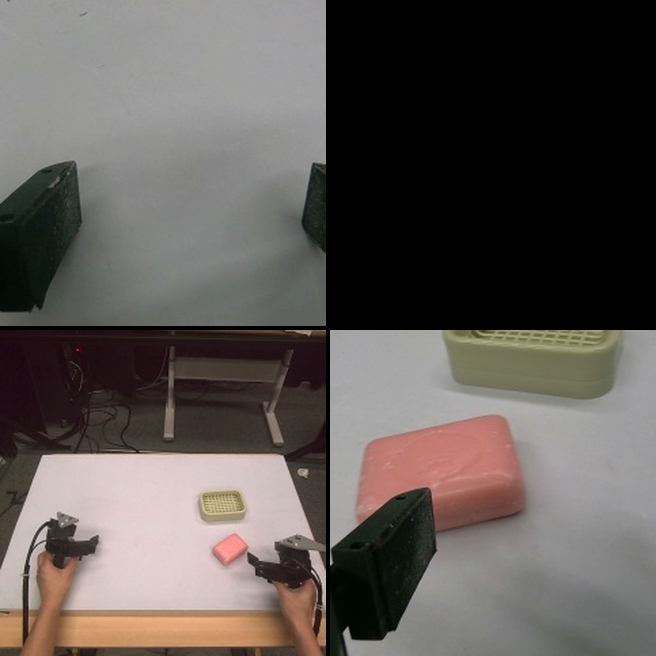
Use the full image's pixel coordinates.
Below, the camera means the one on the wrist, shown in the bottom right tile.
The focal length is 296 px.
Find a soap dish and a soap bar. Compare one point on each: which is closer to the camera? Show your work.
Soap dish: at (535, 356), depth ~ 18.6 cm
Soap bar: at (442, 471), depth ~ 13.4 cm
Comparison: 13.4 < 18.6
Closer to the camera: soap bar
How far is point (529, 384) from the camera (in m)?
0.203
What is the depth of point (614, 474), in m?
0.160
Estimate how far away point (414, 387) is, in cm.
22.5
